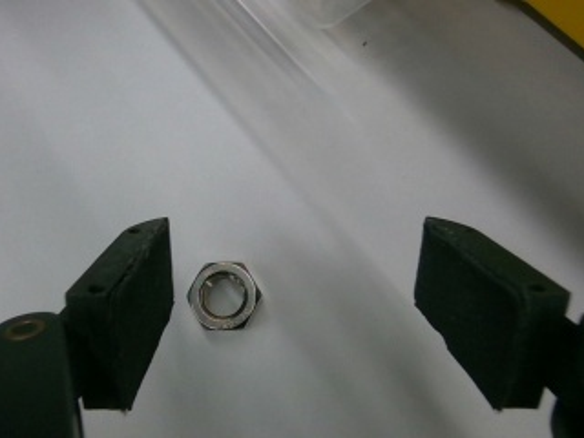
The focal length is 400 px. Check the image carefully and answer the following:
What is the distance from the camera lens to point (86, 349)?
0.207ft

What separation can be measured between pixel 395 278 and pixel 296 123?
0.067 meters

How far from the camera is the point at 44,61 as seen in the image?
15.8 cm

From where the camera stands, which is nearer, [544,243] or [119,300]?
[119,300]

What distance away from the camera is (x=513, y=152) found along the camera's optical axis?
15.0 cm

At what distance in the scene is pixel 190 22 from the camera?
16.5cm

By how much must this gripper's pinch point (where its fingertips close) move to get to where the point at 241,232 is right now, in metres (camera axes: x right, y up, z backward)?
(-0.018, 0.004, -0.027)

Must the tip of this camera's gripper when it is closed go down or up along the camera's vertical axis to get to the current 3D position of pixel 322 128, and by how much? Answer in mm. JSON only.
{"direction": "up", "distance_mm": 43}

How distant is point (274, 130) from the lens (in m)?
0.151

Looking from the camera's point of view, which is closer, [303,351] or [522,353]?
[522,353]

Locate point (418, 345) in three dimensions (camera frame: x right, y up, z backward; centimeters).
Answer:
(4.0, -4.1, -13.0)

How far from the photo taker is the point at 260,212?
0.142m

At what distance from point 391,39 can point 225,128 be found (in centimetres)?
7.7

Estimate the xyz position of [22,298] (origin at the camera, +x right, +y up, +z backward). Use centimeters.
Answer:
(-9.4, -2.8, -13.1)

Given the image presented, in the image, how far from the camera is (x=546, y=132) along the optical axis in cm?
15.2

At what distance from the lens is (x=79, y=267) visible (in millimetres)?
134

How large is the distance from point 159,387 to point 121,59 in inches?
5.09

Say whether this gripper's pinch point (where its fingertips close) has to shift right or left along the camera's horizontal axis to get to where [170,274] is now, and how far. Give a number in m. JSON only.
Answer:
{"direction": "left", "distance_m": 0.031}

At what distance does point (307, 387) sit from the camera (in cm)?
12.6

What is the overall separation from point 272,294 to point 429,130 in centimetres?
8.4

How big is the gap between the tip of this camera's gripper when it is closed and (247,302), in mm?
30

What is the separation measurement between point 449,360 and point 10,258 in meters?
0.155

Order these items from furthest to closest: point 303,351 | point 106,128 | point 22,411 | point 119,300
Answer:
point 106,128
point 303,351
point 119,300
point 22,411

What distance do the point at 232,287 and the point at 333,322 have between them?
1.39 inches

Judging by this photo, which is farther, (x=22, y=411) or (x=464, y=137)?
(x=464, y=137)

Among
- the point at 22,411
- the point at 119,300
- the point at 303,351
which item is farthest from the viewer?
the point at 303,351

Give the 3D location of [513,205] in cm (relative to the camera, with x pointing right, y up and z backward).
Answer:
(7.7, 0.5, -14.4)
